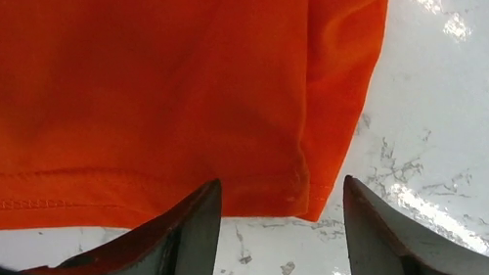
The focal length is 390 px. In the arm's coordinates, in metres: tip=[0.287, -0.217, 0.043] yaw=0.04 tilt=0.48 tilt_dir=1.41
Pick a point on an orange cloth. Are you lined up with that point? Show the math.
Orange cloth: pixel (163, 48)
Going straight down, the gripper lands at: (278, 175)
Offset right in the image ≈ -0.041 m
Offset up in the image ≈ 0.051 m
Image right, in the arm's axes = (cos(yaw), sin(yaw)) = (cos(0.04), sin(0.04)) = (0.999, 0.040)
Image up, in the arm's axes = (-sin(yaw), cos(yaw)) = (-0.040, 0.999)
Move = offset right * image right + offset up * image up = -0.041 * (0.999, 0.040) + 0.051 * (-0.040, 0.999) = (-0.043, 0.049) m
New position = tip + move = (0.287, -0.217) + (-0.043, 0.049) = (0.244, -0.168) m
Distance to move = sqrt((-0.043)^2 + 0.049^2) = 0.065 m
Lined up (within 0.02 m)? 0.065 >= 0.02, so no
